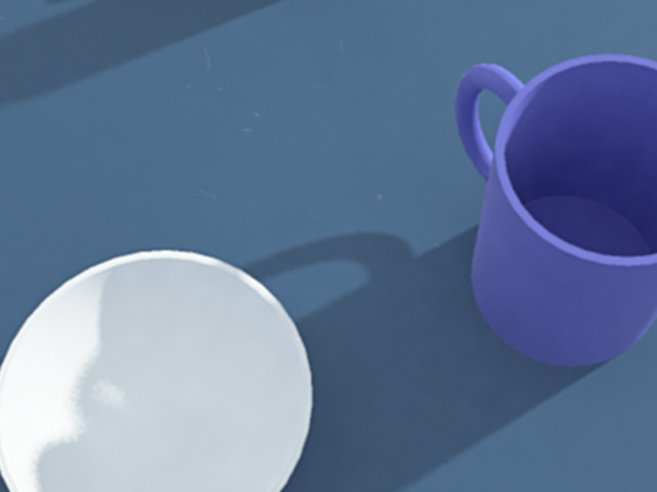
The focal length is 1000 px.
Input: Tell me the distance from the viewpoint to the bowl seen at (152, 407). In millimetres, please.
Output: 443 millimetres
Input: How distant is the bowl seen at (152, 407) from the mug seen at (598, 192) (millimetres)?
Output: 226 millimetres
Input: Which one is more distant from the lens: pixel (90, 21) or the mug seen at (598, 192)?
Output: pixel (90, 21)
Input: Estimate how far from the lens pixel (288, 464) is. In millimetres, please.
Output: 398 millimetres
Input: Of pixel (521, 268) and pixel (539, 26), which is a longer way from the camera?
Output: pixel (539, 26)
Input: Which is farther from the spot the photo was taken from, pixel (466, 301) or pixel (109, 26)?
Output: pixel (109, 26)
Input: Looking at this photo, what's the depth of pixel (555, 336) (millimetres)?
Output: 415 millimetres
